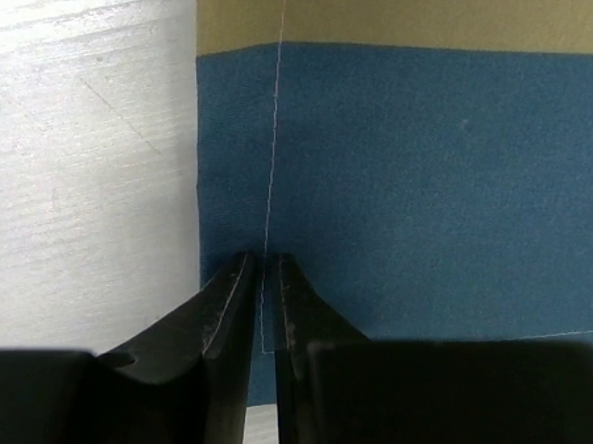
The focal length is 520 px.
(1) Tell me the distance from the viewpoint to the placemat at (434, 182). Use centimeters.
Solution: Around 15 centimeters.
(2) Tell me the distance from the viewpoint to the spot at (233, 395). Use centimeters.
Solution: Around 11 centimeters.
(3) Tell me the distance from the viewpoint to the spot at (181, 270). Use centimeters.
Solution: Around 15 centimeters.
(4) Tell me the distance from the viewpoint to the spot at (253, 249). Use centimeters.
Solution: Around 15 centimeters.
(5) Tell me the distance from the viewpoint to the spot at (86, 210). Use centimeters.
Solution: Around 14 centimeters.
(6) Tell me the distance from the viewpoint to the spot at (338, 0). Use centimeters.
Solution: Around 13 centimeters.
